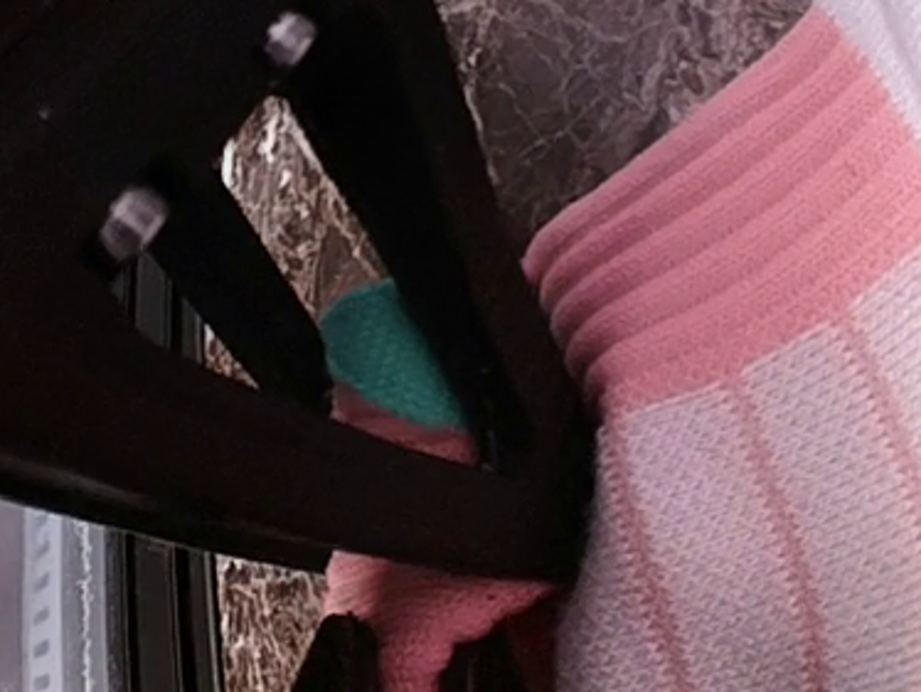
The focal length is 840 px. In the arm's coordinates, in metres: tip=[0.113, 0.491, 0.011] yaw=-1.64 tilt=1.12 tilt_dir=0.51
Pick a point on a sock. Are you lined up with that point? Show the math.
Sock: at (887, 318)
Going straight down, the gripper lands at: (494, 642)
Gap right in the picture ≈ 0.059 m
Gap up in the picture ≈ 0.029 m
Picture right, in the arm's axes = (cos(yaw), sin(yaw)) = (cos(-1.64), sin(-1.64)) = (-0.069, -0.998)
Picture up, in the arm's axes = (-sin(yaw), cos(yaw)) = (0.998, -0.069)
Move = gap right × picture right + gap up × picture up = 0.059 × (-0.069, -0.998) + 0.029 × (0.998, -0.069) = (0.025, -0.061) m
New position = tip + move = (0.113, 0.491) + (0.025, -0.061) = (0.138, 0.430) m
Distance to move = √(0.025² + (-0.061)²) = 0.066 m
Lined up (within 0.02 m)? 0.066 ≥ 0.02, so no
